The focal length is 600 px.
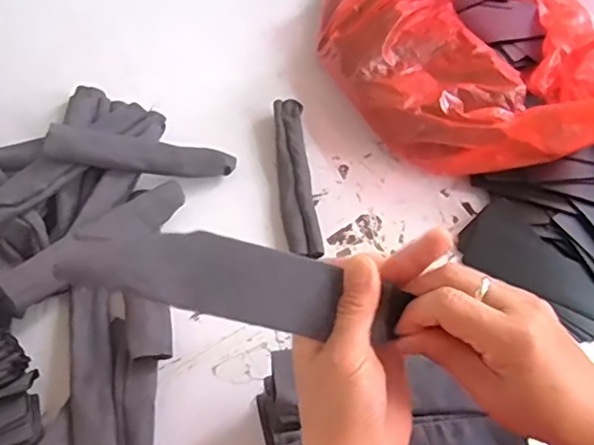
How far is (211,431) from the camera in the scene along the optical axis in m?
0.525

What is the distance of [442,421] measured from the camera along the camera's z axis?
1.502ft

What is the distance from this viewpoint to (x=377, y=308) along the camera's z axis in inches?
13.39

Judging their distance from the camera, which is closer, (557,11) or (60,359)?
(60,359)

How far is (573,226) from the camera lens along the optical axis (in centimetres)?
59.3

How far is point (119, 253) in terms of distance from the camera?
31.1 cm

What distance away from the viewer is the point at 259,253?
1.115 ft

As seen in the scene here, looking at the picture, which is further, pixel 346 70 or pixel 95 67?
pixel 95 67

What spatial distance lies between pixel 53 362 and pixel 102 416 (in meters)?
0.086

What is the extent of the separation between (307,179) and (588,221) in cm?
27.9

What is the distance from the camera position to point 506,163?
602mm

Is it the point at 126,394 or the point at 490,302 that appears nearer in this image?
the point at 490,302

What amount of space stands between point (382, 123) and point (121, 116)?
276 millimetres

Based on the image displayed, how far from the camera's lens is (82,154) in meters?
0.592

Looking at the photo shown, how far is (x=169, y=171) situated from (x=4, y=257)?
181mm

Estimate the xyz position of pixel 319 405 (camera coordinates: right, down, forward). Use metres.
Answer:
(0.012, 0.099, 0.326)

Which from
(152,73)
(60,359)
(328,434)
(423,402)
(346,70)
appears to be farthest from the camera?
(152,73)

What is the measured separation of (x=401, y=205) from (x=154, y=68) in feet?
1.151

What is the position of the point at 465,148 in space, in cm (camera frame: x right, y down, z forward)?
(16.7, -7.3, 59.9)

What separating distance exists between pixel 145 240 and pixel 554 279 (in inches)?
16.49

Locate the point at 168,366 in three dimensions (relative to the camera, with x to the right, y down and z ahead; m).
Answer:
(-0.118, 0.132, 0.553)

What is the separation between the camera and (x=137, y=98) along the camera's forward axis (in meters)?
0.717

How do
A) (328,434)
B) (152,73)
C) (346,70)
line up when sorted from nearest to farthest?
(328,434) → (346,70) → (152,73)
